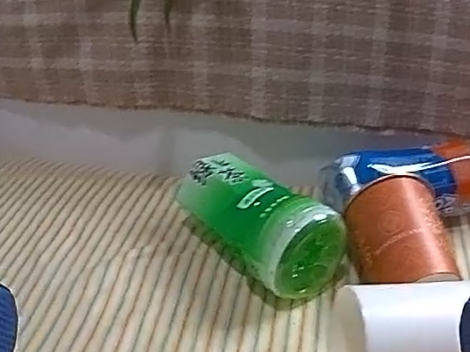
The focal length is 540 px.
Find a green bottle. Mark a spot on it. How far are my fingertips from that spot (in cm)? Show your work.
Where the fingertips would meet: pixel (230, 279), depth ≈ 13.1 cm
Green bottle: pixel (260, 223), depth ≈ 34.1 cm
Forward = object depth - fingertip depth = 34.1 - 13.1 = 21.0 cm
Right of the fingertips ≈ 1.9 cm
Down from the fingertips ≈ 1.9 cm
Total distance = √(forward² + right² + down²) = √(21.0² + 1.9² + 1.9²) = 21.2 cm
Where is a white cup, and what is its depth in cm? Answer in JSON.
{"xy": [403, 348], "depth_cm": 23.4}
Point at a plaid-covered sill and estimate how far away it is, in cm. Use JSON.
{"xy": [363, 54], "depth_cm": 42.6}
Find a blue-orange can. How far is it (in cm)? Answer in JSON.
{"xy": [414, 168], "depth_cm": 39.8}
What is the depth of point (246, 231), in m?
0.348
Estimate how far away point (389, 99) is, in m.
0.440
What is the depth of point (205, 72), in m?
0.450
